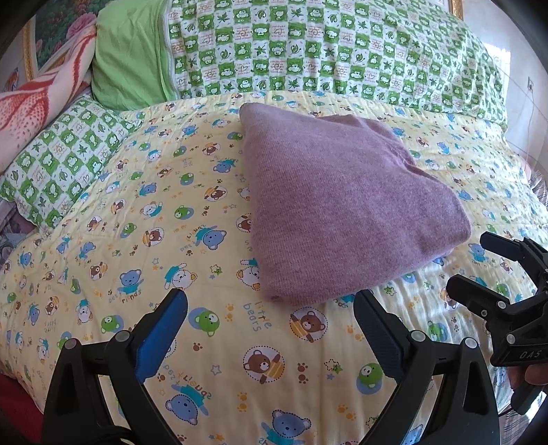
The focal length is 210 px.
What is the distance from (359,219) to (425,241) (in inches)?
2.87

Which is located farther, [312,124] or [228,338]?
[312,124]

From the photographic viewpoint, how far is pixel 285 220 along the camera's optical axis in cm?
17.7

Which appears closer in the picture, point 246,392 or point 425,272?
point 246,392

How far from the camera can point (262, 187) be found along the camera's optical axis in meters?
0.200

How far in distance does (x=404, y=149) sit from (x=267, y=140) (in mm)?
187

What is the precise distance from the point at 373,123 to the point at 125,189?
1.411ft

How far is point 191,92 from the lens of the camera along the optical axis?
0.458 meters

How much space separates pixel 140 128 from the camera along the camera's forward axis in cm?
42.1

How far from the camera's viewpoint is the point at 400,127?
40.0 centimetres

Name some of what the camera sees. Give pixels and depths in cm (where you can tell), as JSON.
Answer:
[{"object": "pale tiled wall", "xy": [517, 77]}, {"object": "pale yellow quilt", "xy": [212, 220], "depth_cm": 25.5}]

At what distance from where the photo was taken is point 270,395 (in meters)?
0.122

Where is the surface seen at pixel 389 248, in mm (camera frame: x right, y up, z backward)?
(98, -21, -162)

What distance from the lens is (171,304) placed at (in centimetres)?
9.0

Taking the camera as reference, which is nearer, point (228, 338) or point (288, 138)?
point (228, 338)

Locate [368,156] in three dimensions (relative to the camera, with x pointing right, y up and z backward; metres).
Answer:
(0.103, 0.073, -0.211)

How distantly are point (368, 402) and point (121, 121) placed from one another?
663mm

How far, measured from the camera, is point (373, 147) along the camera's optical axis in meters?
0.232
